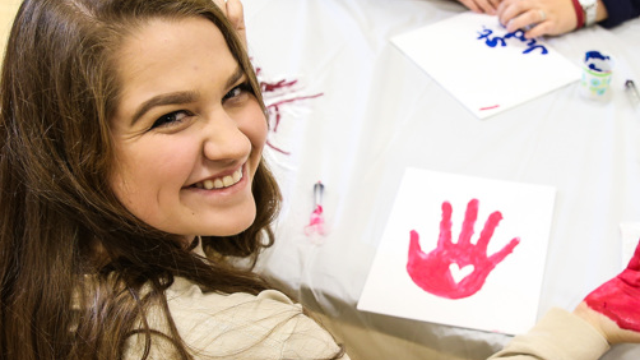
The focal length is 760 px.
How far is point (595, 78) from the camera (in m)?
1.310
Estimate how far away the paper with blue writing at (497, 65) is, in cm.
140.2
